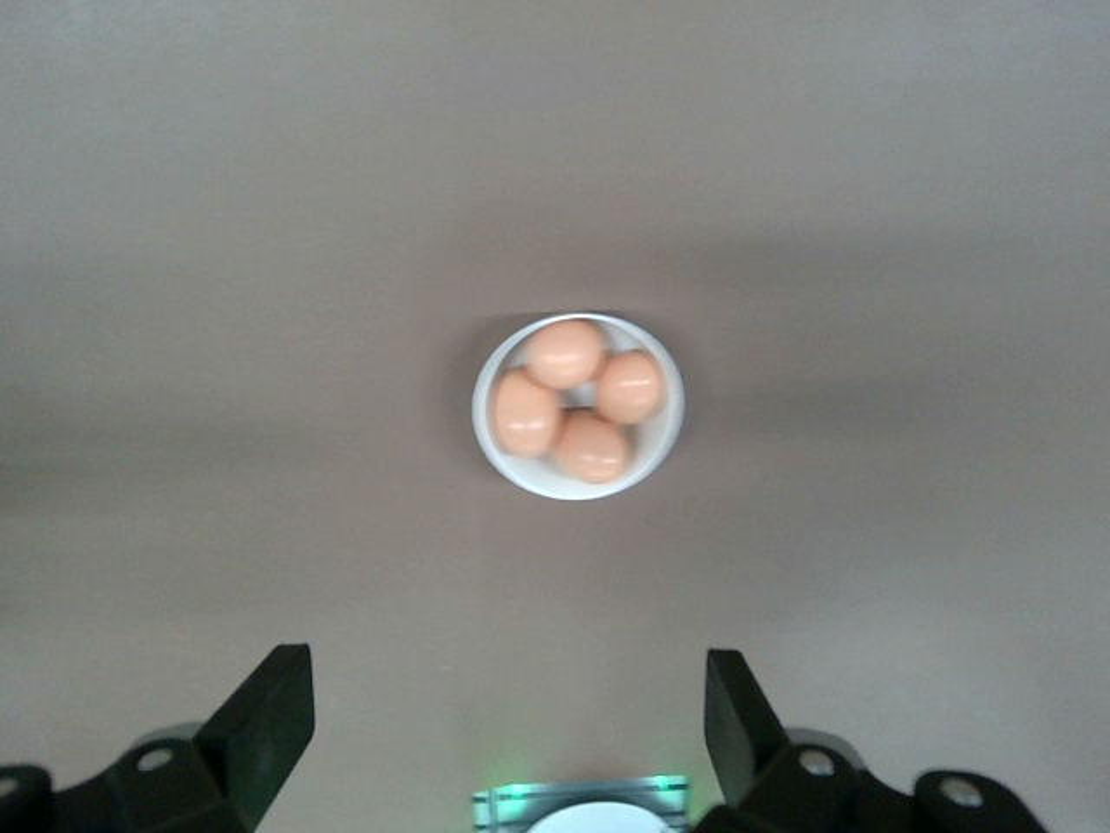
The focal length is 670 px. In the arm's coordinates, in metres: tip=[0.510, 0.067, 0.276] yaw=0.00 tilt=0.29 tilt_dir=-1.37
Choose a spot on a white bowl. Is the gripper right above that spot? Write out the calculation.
White bowl: pixel (538, 476)
Going straight down, the gripper lands at: (509, 356)
Gap right in the image ≈ 0.015 m
Gap up in the image ≈ -0.074 m
Image right, in the arm's axes = (cos(yaw), sin(yaw)) = (cos(0.00), sin(0.00)) = (1.000, 0.000)
Image up, in the arm's axes = (-sin(yaw), cos(yaw)) = (0.000, 1.000)
Move = gap right × image right + gap up × image up = 0.015 × (1.000, 0.000) + (-0.074) × (0.000, 1.000) = (0.015, -0.074) m
Goal = tip + move = (0.510, 0.067) + (0.015, -0.074) = (0.525, -0.007) m
Distance to move = √(0.015² + (-0.074)²) = 0.076 m
Lined up (within 0.02 m)? 0.076 ≥ 0.02, so no
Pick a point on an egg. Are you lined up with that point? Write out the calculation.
Egg: pixel (526, 412)
Going straight down, the gripper lands at: (509, 356)
Gap right in the image ≈ 0.008 m
Gap up in the image ≈ -0.028 m
Image right, in the arm's axes = (cos(yaw), sin(yaw)) = (cos(0.00), sin(0.00)) = (1.000, 0.000)
Image up, in the arm's axes = (-sin(yaw), cos(yaw)) = (0.000, 1.000)
Move = gap right × image right + gap up × image up = 0.008 × (1.000, 0.000) + (-0.028) × (0.000, 1.000) = (0.008, -0.028) m
Goal = tip + move = (0.510, 0.067) + (0.008, -0.028) = (0.518, 0.039) m
Distance to move = √(0.008² + (-0.028)²) = 0.029 m
Lined up (within 0.02 m)? 0.029 ≥ 0.02, so no
